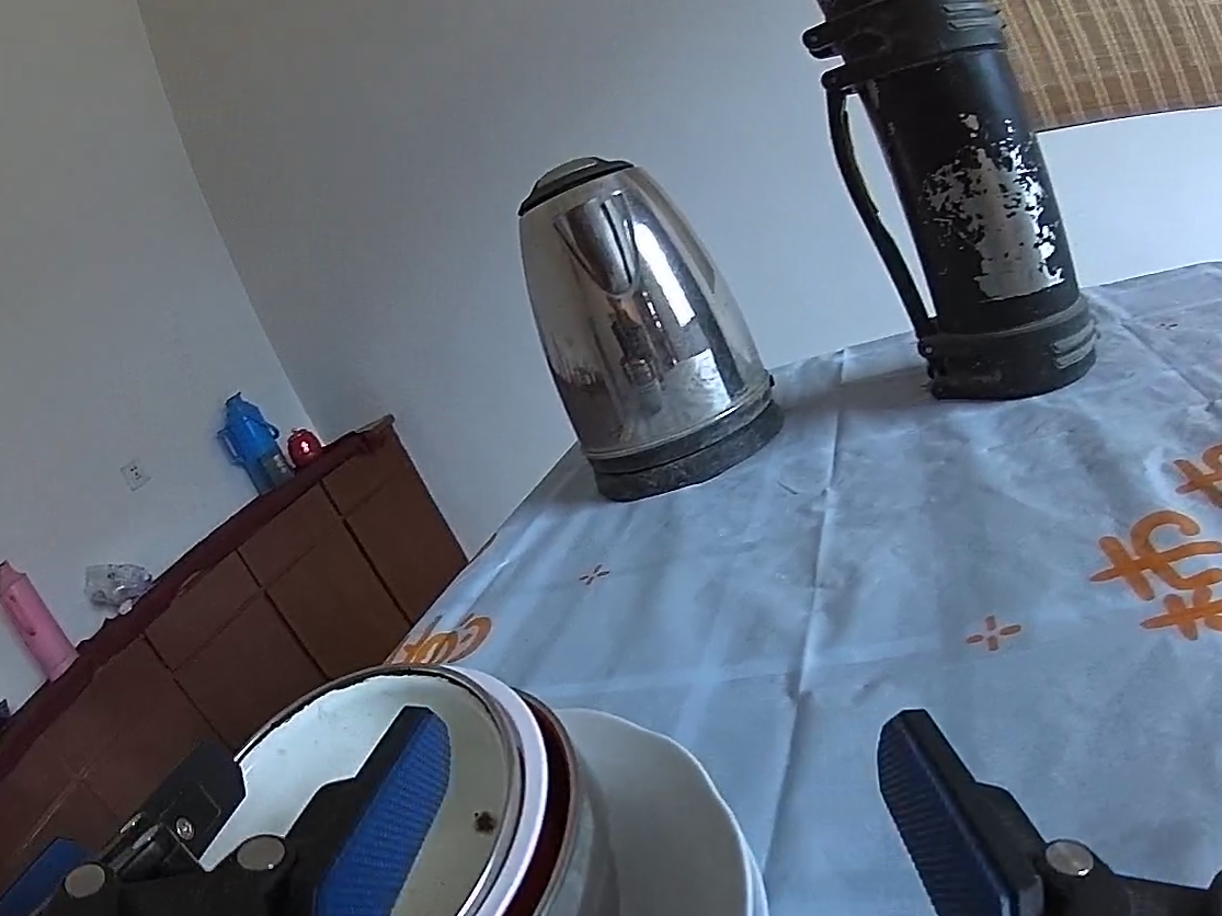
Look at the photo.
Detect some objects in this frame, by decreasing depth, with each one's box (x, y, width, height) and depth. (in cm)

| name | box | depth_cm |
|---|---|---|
| blue thermos bottle | [217, 393, 76, 100] | 208.0 |
| clear plastic bag | [84, 564, 69, 50] | 156.0 |
| silver electric kettle | [519, 158, 262, 343] | 46.8 |

